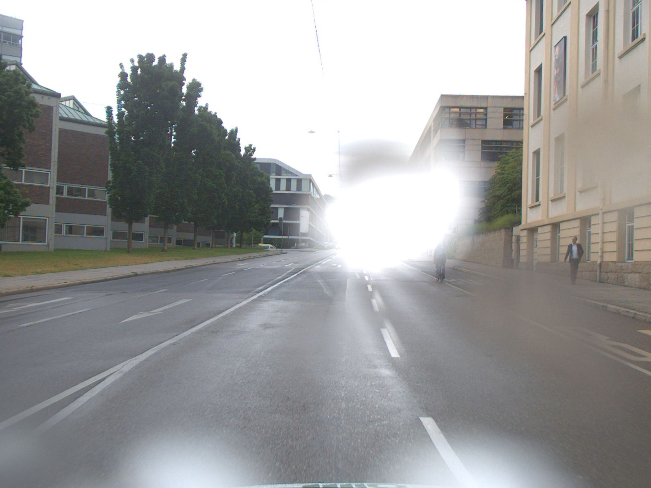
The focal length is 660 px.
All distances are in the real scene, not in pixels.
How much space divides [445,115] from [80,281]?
63.6 meters

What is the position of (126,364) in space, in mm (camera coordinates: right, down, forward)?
(-2448, 1413, 8058)

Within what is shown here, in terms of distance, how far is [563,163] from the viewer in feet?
115

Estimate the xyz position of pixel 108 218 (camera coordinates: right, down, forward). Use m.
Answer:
(-17.50, -1.98, 52.67)

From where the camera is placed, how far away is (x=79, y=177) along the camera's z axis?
51033mm

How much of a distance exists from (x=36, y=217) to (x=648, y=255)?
35.3 meters

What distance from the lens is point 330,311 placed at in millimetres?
14661

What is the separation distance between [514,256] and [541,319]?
3093 centimetres

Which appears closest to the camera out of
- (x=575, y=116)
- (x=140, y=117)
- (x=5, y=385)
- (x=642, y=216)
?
(x=5, y=385)

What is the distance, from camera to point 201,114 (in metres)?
57.7

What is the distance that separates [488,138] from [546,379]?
7058cm

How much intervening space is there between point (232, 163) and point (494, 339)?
223ft

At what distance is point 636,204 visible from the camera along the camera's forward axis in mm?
24593

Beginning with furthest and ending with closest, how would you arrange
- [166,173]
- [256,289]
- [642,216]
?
[166,173] > [642,216] > [256,289]

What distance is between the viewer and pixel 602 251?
1086 inches

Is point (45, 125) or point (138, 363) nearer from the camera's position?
point (138, 363)

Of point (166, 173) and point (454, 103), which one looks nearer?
point (166, 173)

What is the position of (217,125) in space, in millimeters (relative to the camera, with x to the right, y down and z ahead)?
(-11174, -11732, 67907)

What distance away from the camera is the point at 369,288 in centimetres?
2162

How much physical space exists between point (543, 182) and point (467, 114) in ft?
132

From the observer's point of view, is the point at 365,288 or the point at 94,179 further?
the point at 94,179

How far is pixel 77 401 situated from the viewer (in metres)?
6.22

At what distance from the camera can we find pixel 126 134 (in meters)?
45.9
